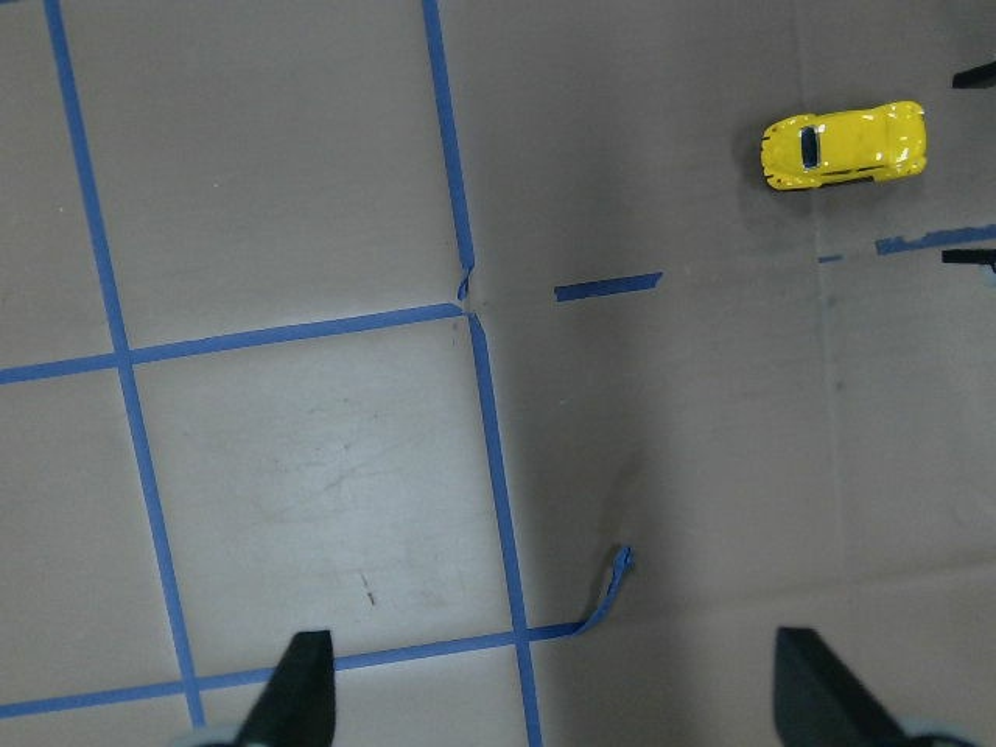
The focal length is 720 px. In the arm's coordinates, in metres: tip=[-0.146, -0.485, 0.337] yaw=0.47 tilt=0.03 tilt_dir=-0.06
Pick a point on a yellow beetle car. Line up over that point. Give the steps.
Yellow beetle car: pixel (811, 151)
Spot straight below the gripper: (508, 399)
Error right in the image ≈ 0.193 m
Error up in the image ≈ 0.161 m
Image right, in the arm's axes = (cos(yaw), sin(yaw)) = (cos(0.47), sin(0.47)) = (0.892, 0.453)
Image up, in the arm's axes = (-sin(yaw), cos(yaw)) = (-0.453, 0.892)
Move = error right · image right + error up · image up = 0.193 · (0.892, 0.453) + 0.161 · (-0.453, 0.892) = (0.099, 0.231) m
Target = tip + move = (-0.146, -0.485) + (0.099, 0.231) = (-0.047, -0.254) m
Length of the move = √(0.099² + 0.231²) = 0.251 m
Lined up already (within 0.02 m)? 0.251 ≥ 0.02, so no
